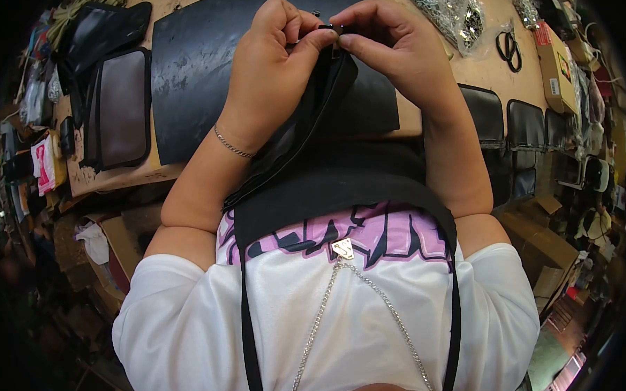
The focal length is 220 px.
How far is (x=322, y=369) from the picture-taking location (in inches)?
4.84

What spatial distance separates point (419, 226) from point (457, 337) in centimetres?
11.1

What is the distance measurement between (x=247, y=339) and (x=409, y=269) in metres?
0.142

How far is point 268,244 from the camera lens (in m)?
0.176

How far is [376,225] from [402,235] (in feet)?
0.086

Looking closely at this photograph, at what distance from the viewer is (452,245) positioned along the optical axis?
0.179m

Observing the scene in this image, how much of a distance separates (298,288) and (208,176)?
139mm

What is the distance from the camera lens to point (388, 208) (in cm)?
19.0

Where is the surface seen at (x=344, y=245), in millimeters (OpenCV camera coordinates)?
(28, 45, 188)

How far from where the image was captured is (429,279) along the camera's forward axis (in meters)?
0.162

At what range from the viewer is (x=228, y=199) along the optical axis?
212 mm

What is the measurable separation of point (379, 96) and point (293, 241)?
0.247m

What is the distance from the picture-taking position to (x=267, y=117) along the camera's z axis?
0.164 m

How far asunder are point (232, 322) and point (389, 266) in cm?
13.3

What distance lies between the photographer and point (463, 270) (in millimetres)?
167

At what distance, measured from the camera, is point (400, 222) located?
18.0 cm

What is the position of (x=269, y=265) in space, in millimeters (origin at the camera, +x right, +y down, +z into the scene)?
(-34, 55, 160)

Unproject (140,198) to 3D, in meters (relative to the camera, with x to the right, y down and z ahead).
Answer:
(-1.066, 0.024, 1.007)
